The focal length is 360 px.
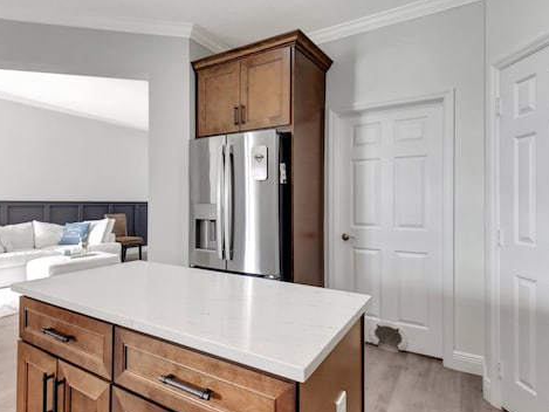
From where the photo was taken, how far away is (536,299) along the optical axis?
6.53 feet

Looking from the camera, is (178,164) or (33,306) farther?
(178,164)

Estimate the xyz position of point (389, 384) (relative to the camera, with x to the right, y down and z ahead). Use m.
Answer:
(0.73, 1.16, 2.48)

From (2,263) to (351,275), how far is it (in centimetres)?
449

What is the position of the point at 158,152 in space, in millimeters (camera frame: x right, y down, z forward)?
(-989, -453, 2988)

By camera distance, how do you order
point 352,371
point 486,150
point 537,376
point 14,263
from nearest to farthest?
1. point 352,371
2. point 537,376
3. point 486,150
4. point 14,263

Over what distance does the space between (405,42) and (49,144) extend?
6.16m

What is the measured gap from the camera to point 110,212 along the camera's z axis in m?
7.27

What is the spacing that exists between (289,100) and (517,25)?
4.33 ft

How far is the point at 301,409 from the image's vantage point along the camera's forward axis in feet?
2.50

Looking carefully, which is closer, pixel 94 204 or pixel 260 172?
pixel 260 172

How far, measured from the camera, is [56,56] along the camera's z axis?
2738mm

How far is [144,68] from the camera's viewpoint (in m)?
2.96

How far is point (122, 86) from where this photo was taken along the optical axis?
16.4ft

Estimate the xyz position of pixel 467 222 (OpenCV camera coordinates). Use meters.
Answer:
(1.33, 0.12, 2.70)

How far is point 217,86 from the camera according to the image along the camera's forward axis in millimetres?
2911

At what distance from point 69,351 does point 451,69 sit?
114 inches

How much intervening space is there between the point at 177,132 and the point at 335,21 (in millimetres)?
1579

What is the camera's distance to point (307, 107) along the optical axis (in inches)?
111

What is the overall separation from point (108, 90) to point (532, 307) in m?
5.46

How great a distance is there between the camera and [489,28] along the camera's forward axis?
2325mm

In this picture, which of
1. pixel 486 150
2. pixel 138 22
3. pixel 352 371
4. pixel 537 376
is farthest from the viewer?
pixel 138 22
